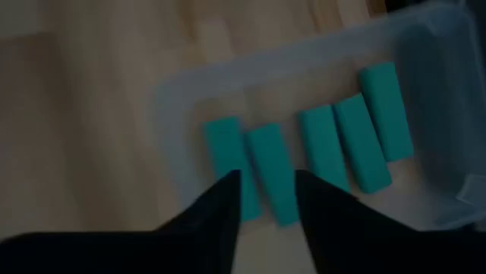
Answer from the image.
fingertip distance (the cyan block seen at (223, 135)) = 7cm
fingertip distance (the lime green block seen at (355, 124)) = 10cm
